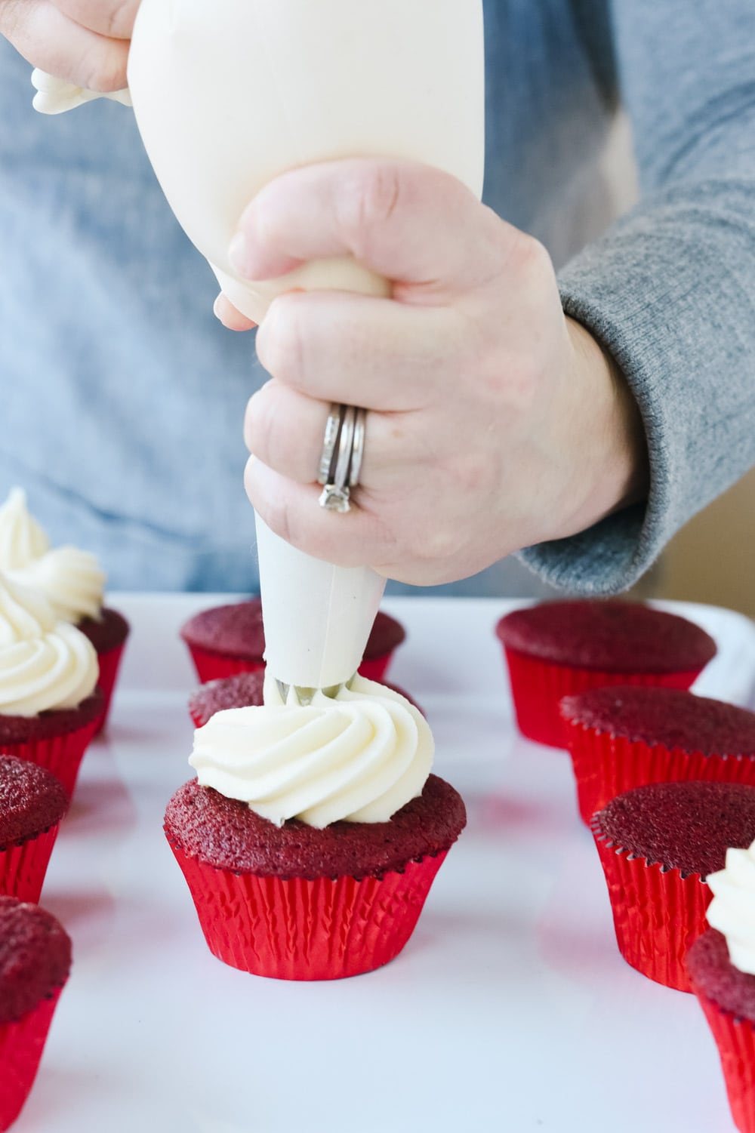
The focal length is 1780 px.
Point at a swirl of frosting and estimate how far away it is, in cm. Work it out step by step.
Pixel: (318, 755)
Opposite edges: (189, 759), (432, 750)
Size in the image = sqrt((432 - 189)**2 + (759 - 750)**2) = 243 px
Real size ~ 5.9 cm
Distance from the camera = focal length * real size / size in the image = 1780 * 5.9 / 243 = 43.2 cm
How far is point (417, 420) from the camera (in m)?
0.352
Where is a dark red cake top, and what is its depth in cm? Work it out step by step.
Pixel: (306, 843)
Opposite edges: (170, 834), (460, 829)
Size in the image = sqrt((460 - 170)**2 + (834 - 829)**2) = 290 px
Real size ~ 7.0 cm
Distance from the camera = focal length * real size / size in the image = 1780 * 7.0 / 290 = 43.0 cm
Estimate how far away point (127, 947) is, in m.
0.438
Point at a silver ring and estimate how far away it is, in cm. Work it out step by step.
Pixel: (341, 456)
Opposite edges: (334, 510), (348, 406)
Size in the image = sqrt((348 - 334)**2 + (510 - 406)**2) = 105 px
Real size ~ 2.1 cm
Distance from the camera = focal length * real size / size in the image = 1780 * 2.1 / 105 = 35.6 cm
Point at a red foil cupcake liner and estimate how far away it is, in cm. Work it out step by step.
Pixel: (307, 918)
Opposite edges: (201, 918), (418, 915)
Size in the image = sqrt((418 - 201)**2 + (918 - 915)**2) = 217 px
Real size ~ 5.3 cm
Distance from the camera = focal length * real size / size in the image = 1780 * 5.3 / 217 = 43.5 cm
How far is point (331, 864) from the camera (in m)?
0.421
